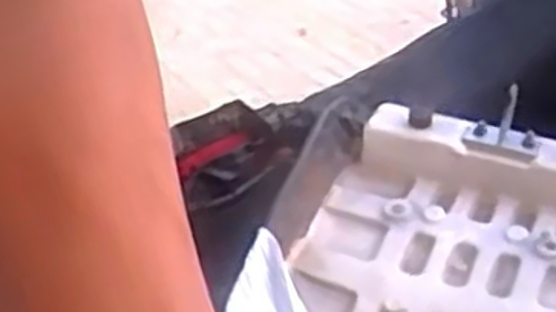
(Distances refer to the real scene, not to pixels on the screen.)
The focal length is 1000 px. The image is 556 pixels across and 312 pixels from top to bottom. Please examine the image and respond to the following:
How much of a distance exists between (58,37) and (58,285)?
7.5 centimetres

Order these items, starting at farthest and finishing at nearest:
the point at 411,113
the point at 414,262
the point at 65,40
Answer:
the point at 411,113 > the point at 414,262 > the point at 65,40

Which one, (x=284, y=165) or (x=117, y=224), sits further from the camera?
(x=284, y=165)

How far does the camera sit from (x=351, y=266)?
0.765m

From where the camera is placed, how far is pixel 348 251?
0.780 meters

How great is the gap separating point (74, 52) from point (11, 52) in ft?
0.059

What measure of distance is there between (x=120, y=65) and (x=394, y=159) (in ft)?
1.865

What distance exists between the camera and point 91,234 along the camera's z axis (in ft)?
0.999

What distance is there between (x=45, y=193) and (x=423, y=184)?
1.839 ft

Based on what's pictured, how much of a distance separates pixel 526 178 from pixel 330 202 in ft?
0.526

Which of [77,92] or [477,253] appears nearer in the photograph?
[77,92]

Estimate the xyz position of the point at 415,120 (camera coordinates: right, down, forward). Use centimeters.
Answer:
(11.9, -3.1, 86.5)

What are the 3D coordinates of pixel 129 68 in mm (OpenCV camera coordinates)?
(-46, -27, 316)

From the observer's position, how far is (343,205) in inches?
32.15

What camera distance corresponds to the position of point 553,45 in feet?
3.057

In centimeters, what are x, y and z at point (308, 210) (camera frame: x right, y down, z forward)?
(2.4, 4.3, 79.2)

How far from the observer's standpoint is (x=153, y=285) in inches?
12.32

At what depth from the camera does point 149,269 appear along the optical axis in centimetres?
31.3

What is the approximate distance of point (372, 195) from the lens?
2.676 feet

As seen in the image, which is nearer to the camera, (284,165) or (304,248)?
(304,248)

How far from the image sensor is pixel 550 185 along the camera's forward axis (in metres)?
0.798

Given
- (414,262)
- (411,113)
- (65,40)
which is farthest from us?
(411,113)

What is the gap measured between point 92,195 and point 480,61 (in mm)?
723
